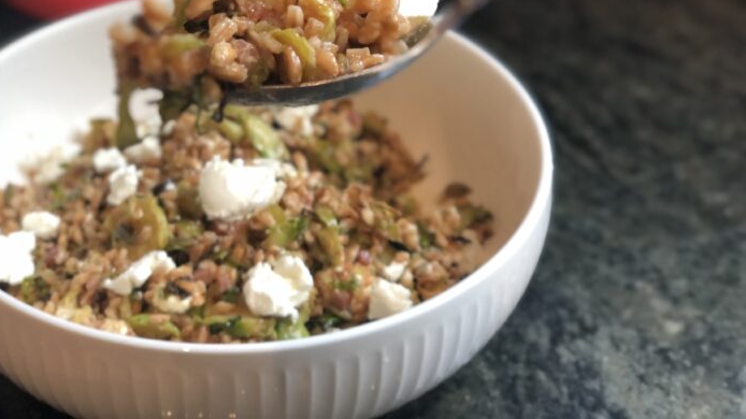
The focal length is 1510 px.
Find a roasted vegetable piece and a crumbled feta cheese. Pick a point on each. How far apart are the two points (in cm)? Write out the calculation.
Roasted vegetable piece: pixel (138, 226), depth ≈ 51.5 cm
Crumbled feta cheese: pixel (237, 189), depth ≈ 50.8 cm
Gap across the image ≈ 3.7 cm
Depth gap = 51.5 − 50.8 = 0.7 cm
Straight-line distance = √(gap across the image² + depth gap²) = √(3.7² + 0.7²) = 3.8 cm
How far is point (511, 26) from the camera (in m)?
0.719
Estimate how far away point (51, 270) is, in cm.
51.3
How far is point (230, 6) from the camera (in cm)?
49.7
